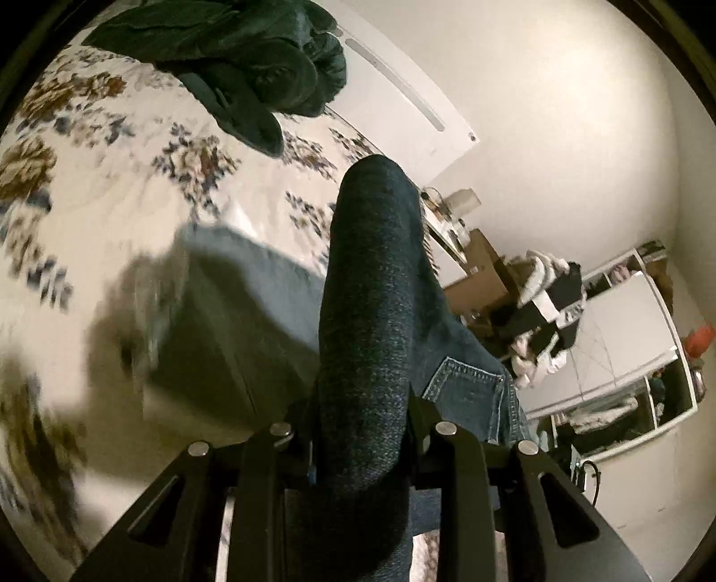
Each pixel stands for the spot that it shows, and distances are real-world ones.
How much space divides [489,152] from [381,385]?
173.8 centimetres

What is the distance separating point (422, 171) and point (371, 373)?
159.1cm

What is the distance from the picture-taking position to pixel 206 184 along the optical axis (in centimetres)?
40.0

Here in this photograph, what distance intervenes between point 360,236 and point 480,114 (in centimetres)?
160.3

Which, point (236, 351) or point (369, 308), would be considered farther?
point (236, 351)

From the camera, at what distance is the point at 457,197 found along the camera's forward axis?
5.154ft

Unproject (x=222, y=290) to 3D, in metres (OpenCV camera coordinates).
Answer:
(-0.121, -0.011, 0.214)

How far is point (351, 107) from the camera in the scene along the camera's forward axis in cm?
108.7

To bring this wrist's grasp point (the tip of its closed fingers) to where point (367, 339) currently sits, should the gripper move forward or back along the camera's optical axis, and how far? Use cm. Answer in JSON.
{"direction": "back", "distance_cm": 3.5}

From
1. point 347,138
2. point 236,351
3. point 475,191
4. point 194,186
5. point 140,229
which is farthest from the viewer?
point 475,191

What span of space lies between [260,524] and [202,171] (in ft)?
1.754

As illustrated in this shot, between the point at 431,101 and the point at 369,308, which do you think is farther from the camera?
the point at 431,101

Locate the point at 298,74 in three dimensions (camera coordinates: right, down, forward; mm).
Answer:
(-175, -627, 540)

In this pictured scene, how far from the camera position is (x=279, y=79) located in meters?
0.512

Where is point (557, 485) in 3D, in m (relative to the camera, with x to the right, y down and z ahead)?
(0.052, 0.049, 0.046)

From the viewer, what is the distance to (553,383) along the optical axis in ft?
6.265

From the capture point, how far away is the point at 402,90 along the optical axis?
104.7 cm

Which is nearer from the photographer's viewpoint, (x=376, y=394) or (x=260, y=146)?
(x=376, y=394)

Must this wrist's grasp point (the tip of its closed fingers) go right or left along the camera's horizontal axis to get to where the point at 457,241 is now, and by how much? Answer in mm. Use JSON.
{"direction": "right", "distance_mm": 579}

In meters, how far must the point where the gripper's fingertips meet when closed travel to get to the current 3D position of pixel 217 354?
0.126

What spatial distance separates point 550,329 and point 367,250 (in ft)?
5.933

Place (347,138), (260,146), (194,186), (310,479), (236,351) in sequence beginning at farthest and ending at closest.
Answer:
(347,138), (260,146), (194,186), (236,351), (310,479)

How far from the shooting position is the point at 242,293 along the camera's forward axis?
0.754ft

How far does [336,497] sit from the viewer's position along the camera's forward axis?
75 millimetres

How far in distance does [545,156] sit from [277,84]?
165.8cm

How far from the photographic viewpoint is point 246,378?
0.654 feet

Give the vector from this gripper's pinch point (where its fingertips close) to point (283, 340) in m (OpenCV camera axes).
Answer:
(-0.073, 0.000, 0.115)
